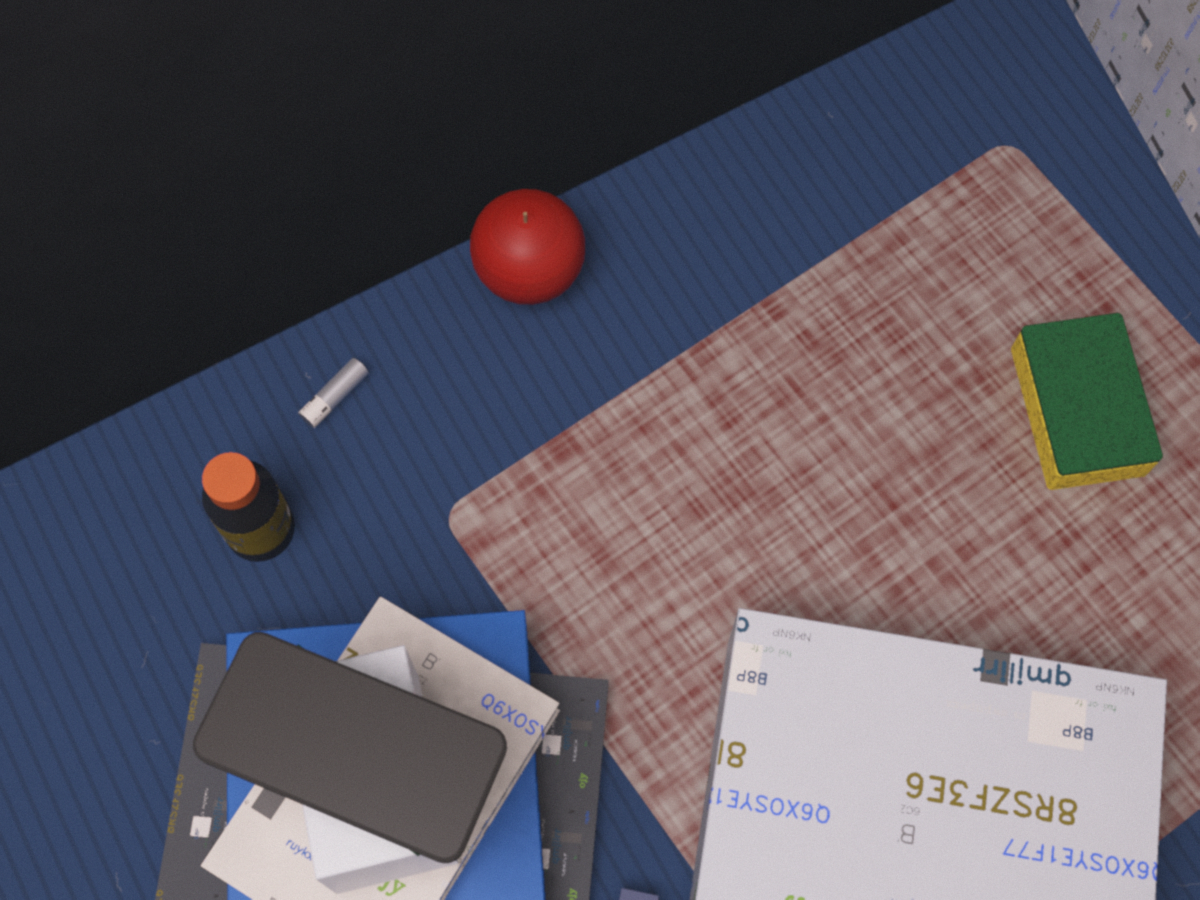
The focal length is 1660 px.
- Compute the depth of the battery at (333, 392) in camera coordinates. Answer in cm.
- 105.2 cm.
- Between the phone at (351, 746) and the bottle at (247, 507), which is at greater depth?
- The bottle.
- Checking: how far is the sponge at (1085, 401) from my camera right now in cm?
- 103.1 cm.
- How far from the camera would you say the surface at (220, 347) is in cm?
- 143.1 cm.
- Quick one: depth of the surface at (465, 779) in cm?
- 79.1 cm.
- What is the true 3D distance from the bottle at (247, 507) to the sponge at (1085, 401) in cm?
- 51.3 cm.
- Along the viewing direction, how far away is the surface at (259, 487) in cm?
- 96.0 cm.
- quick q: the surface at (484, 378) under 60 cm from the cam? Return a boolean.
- False
